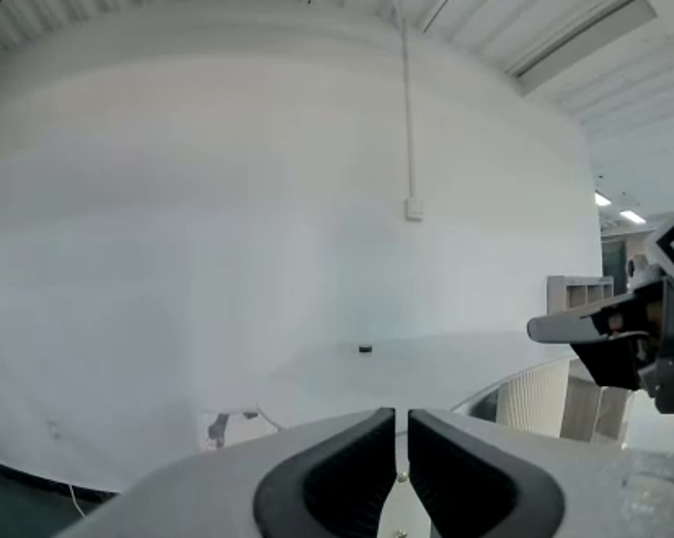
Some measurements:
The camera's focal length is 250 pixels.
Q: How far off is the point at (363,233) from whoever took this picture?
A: 39.9 inches
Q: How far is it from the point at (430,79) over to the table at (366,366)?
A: 60.2 inches
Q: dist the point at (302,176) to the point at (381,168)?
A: 13.5 inches
